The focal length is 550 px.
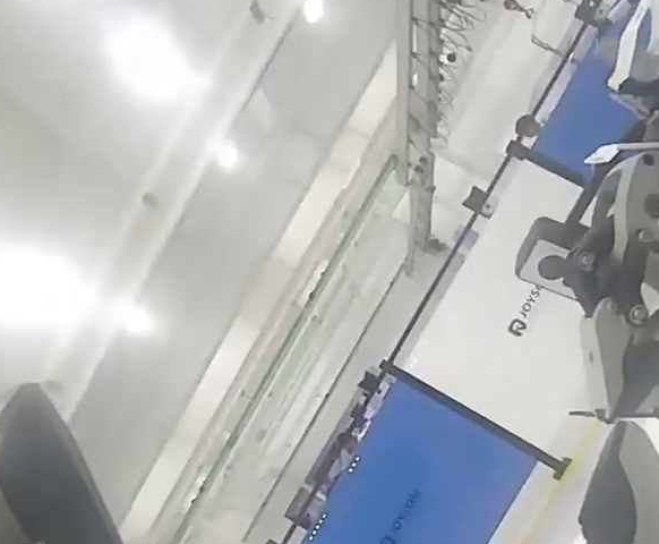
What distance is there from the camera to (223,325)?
5774 millimetres

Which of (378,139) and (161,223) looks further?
(378,139)

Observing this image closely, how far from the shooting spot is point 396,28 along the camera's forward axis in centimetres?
629.7

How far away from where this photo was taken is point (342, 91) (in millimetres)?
6008

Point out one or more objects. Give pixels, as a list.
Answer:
- tie [615,416]

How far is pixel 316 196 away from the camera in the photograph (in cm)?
614.3

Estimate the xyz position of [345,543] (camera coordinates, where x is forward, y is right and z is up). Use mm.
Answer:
(2938, 94, -1568)

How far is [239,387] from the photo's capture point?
19.578 ft

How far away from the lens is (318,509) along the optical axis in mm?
3037

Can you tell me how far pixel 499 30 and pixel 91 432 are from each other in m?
5.406

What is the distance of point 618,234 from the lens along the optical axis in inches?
9.79

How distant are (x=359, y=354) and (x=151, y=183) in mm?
2822

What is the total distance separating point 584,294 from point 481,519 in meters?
3.056

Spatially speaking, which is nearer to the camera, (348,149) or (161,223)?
(161,223)

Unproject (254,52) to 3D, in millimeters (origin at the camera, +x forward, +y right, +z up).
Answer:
(4986, -620, 1779)

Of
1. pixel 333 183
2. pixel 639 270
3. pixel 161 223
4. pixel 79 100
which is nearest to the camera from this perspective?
pixel 639 270

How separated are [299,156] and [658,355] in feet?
18.834

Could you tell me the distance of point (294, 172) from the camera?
19.262ft
